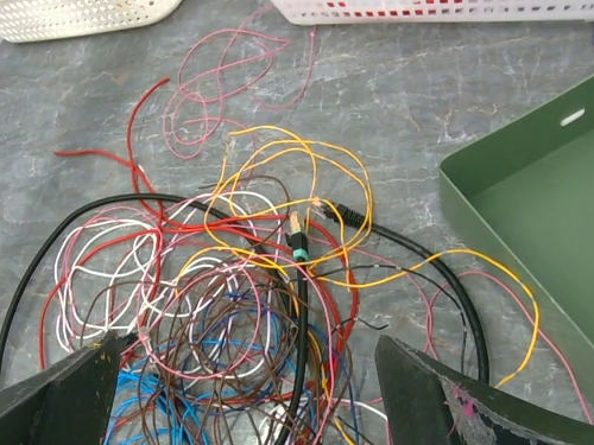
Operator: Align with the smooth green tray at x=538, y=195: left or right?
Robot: right
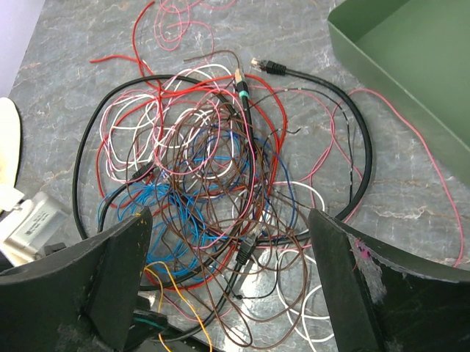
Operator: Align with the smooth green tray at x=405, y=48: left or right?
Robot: right
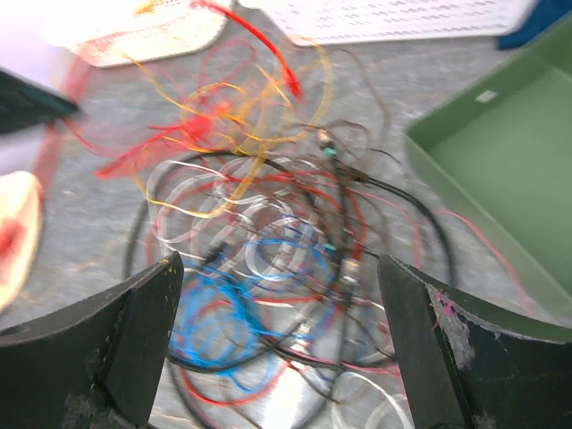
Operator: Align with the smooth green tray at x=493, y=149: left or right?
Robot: right
